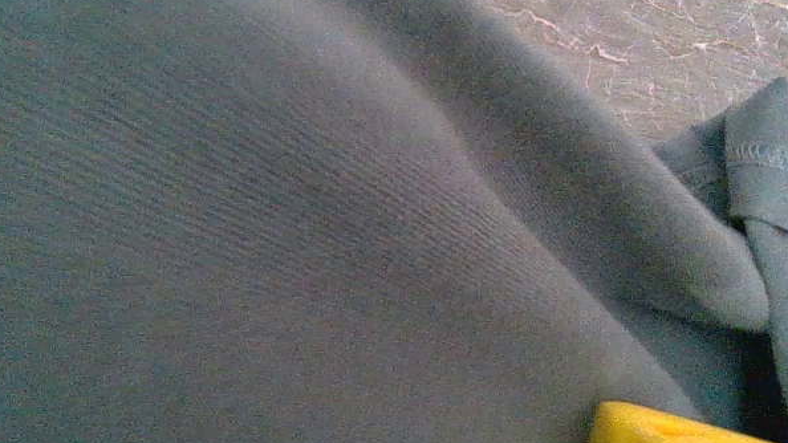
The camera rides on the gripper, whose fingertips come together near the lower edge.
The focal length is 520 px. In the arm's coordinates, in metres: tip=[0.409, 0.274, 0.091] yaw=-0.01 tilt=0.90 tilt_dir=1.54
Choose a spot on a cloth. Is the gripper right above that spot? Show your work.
Cloth: at (321, 265)
Going straight down, the gripper lands at: (394, 426)
Error right in the picture ≈ -0.011 m
Error up in the picture ≈ 0.020 m
Picture right, in the arm's axes = (cos(yaw), sin(yaw)) = (cos(-0.01), sin(-0.01)) = (1.000, -0.010)
Picture up, in the arm's axes = (-sin(yaw), cos(yaw)) = (0.010, 1.000)
Move = error right × picture right + error up × picture up = -0.011 × (1.000, -0.010) + 0.020 × (0.010, 1.000) = (-0.011, 0.020) m
Target = tip + move = (0.409, 0.274) + (-0.011, 0.020) = (0.398, 0.294) m
Distance to move = √((-0.011)² + 0.020²) = 0.023 m
Lined up (within 0.02 m)? 0.023 ≥ 0.02, so no
